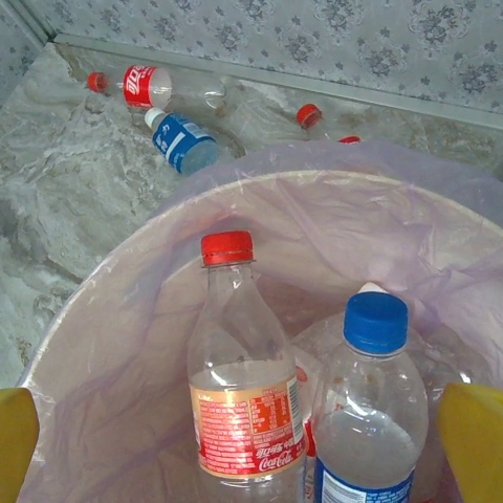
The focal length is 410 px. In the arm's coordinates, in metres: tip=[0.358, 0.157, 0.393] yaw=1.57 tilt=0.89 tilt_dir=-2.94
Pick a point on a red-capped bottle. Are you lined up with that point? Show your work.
Red-capped bottle: at (238, 367)
Where the gripper would land if lowered vertically: (300, 422)
Offset right in the picture ~ -0.027 m
Offset up in the picture ~ 0.027 m
Picture right, in the arm's axes = (cos(yaw), sin(yaw)) = (cos(1.57), sin(1.57)) = (0.001, 1.000)
Picture up, in the arm's axes = (-sin(yaw), cos(yaw)) = (-1.000, 0.001)
Move = offset right * picture right + offset up * picture up = -0.027 * (0.001, 1.000) + 0.027 * (-1.000, 0.001) = (-0.027, -0.027) m
Goal = tip + move = (0.358, 0.157) + (-0.027, -0.027) = (0.331, 0.130) m
Length of the move = sqrt((-0.027)**2 + (-0.027)**2) = 0.038 m
Lined up (within 0.02 m)? 0.038 >= 0.02, so no
